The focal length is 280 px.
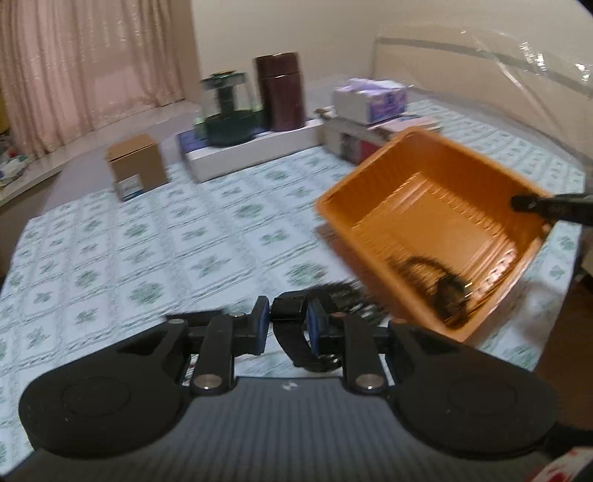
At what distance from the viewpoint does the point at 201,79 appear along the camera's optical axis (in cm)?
122.8

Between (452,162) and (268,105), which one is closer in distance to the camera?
(452,162)

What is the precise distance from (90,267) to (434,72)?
1.863m

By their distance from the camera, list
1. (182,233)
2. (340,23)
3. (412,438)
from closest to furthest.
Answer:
(412,438)
(182,233)
(340,23)

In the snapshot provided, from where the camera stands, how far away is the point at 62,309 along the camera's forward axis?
299 millimetres

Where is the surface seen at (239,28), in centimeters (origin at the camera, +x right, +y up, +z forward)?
(-26.5, 109.3, 115.0)

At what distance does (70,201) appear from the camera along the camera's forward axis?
0.586 m

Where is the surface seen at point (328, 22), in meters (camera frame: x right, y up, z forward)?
(0.245, 1.333, 1.354)

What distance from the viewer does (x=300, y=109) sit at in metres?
0.636

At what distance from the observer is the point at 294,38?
1322 mm

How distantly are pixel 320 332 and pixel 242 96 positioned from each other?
599 mm

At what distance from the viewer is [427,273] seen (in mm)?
306

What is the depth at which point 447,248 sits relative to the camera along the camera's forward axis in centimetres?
31.8

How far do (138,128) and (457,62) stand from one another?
1828mm

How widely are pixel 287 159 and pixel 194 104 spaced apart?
1280 millimetres

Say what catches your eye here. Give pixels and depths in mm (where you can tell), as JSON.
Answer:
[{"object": "orange tray", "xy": [426, 208], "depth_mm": 373}, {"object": "black strap", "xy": [293, 336]}, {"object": "dark bead bracelet", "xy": [441, 282]}]

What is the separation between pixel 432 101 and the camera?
117.2cm

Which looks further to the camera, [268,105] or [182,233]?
[268,105]
